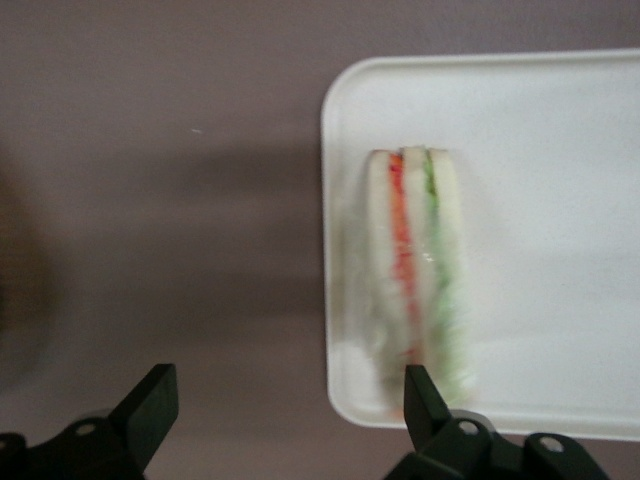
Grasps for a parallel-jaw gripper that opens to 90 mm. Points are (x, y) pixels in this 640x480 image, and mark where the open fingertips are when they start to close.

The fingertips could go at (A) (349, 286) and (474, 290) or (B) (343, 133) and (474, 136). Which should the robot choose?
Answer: A

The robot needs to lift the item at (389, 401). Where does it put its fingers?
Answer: [[348, 283], [475, 281]]

